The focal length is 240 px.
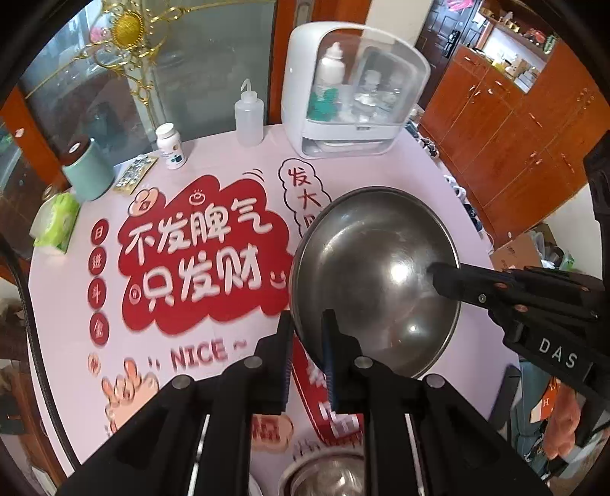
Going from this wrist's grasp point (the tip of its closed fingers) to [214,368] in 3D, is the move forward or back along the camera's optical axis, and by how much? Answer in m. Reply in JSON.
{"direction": "forward", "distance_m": 0.171}

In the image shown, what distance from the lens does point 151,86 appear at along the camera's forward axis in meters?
0.322

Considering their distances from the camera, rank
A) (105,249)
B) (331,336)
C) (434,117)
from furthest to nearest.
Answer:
1. (434,117)
2. (105,249)
3. (331,336)

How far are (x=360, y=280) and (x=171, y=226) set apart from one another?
1.219 feet

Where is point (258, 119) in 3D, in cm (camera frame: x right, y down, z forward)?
(-9.4, -29.1, 42.4)

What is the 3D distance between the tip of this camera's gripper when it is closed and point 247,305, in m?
0.234

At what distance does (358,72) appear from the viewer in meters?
0.329

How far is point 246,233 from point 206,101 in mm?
360

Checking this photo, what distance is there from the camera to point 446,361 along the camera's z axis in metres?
0.346

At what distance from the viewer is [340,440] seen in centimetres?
27.8

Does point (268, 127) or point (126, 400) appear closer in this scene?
point (126, 400)

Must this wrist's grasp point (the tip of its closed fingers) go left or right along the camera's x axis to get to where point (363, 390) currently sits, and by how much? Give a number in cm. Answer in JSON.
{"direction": "right", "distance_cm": 2.0}

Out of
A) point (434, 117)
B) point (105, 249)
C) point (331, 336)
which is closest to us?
point (331, 336)

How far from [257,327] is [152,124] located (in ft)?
1.731

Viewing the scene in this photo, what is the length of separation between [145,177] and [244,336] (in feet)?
1.331

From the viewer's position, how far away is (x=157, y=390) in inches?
10.61

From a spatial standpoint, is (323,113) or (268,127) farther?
(268,127)

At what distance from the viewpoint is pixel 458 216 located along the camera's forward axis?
484 millimetres

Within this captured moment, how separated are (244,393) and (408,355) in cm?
10.9

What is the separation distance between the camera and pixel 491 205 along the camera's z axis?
1.365 meters

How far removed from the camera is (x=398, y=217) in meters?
0.138

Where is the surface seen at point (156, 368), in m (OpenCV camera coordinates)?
(-0.229, 0.170, 0.283)

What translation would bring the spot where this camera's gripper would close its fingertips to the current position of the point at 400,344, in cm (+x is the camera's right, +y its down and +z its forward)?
(6.1, 2.0, 0.2)

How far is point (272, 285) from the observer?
1.190 feet

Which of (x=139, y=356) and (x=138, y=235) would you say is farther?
(x=138, y=235)

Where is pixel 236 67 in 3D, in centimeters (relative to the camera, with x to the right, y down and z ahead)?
(-14.9, -42.3, 37.6)

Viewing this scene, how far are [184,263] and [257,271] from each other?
0.416 ft
